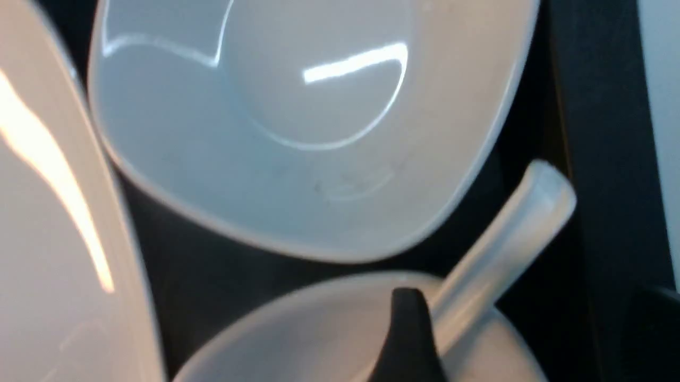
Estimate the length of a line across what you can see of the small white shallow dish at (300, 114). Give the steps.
Actual size: about 12.3 cm
Edges: (101, 131), (498, 131)
Size in the image = 498 - 101 = 397 px
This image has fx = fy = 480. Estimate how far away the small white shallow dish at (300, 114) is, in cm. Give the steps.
Distance from the camera = focal length * actual size / size in the image = 480 * 12.3 / 397 = 14.9 cm
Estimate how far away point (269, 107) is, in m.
0.166
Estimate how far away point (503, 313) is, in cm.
16.8
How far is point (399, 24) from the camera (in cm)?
15.7
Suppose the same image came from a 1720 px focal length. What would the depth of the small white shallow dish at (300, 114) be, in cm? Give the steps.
Distance from the camera = focal length * actual size / size in the image = 1720 * 12.3 / 397 = 53.3 cm
